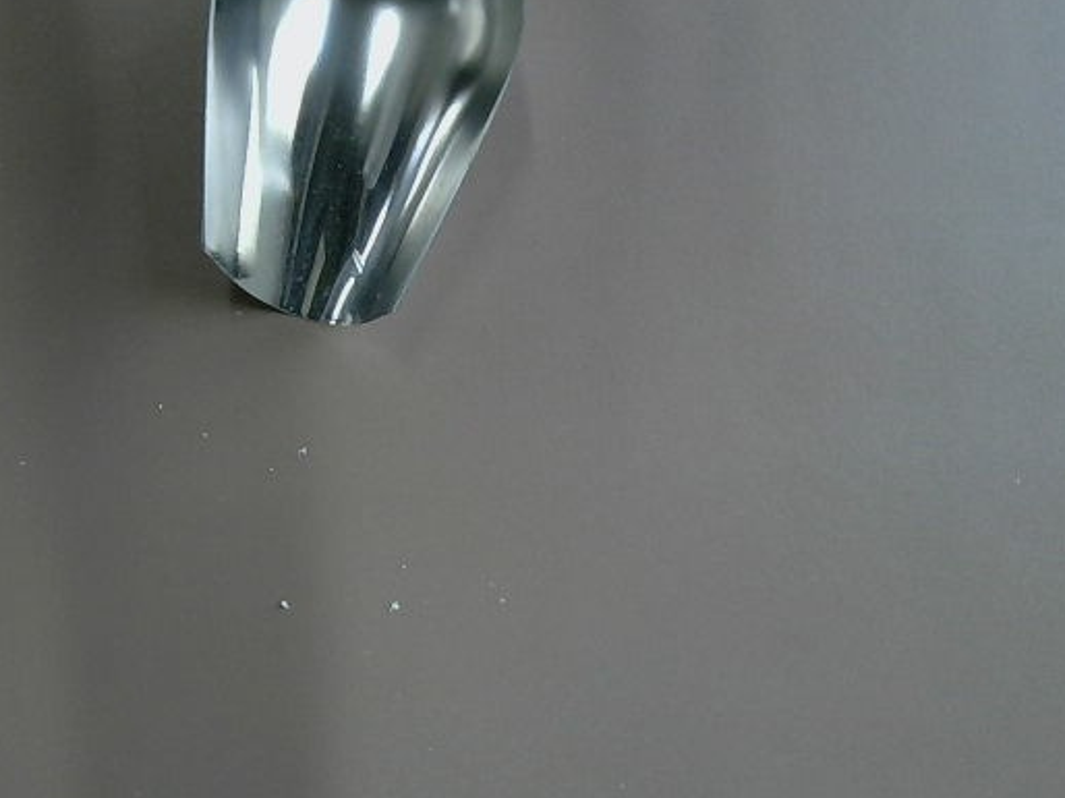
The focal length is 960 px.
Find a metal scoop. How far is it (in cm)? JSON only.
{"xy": [365, 19], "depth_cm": 30.8}
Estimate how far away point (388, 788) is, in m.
0.344
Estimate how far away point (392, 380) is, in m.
0.337
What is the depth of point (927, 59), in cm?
32.5
